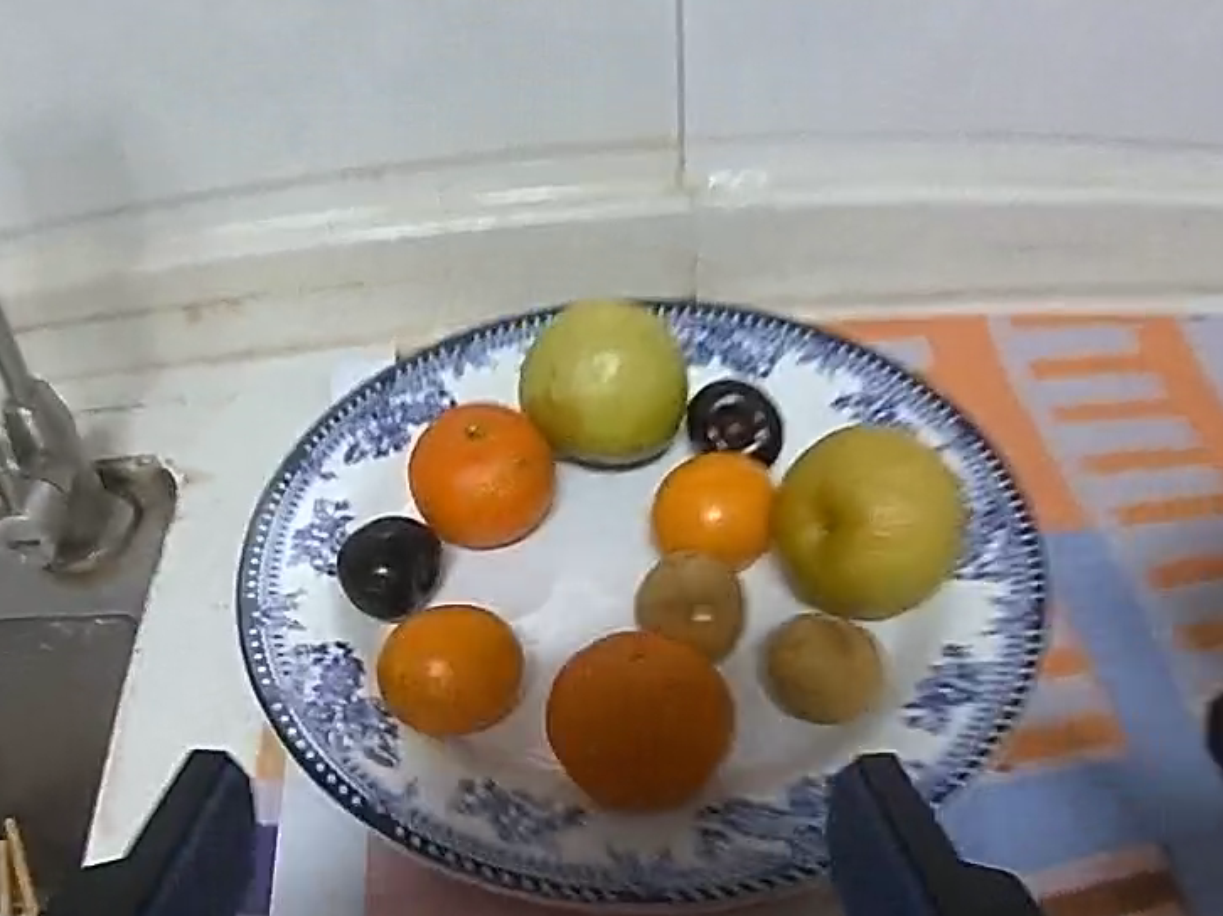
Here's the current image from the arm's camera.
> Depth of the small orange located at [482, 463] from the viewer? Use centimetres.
About 27.5 cm
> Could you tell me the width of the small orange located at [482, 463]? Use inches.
About 1.5 in
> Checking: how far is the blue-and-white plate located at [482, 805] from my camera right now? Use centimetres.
About 22.1 cm
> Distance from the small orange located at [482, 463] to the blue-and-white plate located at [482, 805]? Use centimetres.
About 9.4 cm
